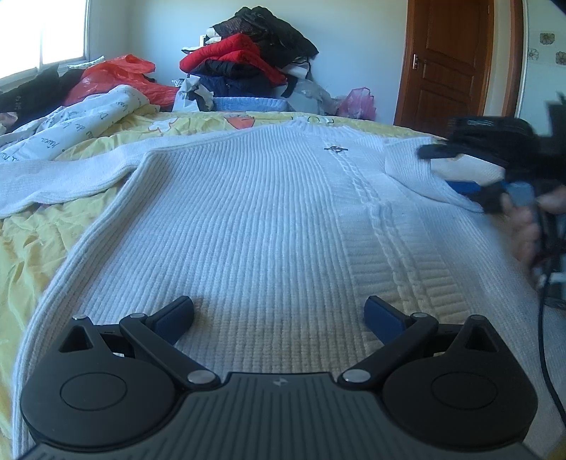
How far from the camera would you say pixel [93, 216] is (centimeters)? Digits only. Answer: 21.4
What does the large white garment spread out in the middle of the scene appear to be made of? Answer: Ribbed knit fabric
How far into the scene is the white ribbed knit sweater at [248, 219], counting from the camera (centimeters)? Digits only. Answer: 21.1
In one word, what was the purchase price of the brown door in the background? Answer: Unknown
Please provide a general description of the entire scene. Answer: A white ribbed garment is spread out on a surface covered with a yellowish patterned cloth, with black gripper fingers in the foreground and a hand beside another dark device at the right. Piles of clothing and plastic bags lie toward the back. Behind them are light blue walls, a bright window on the left and a brown door on the right.
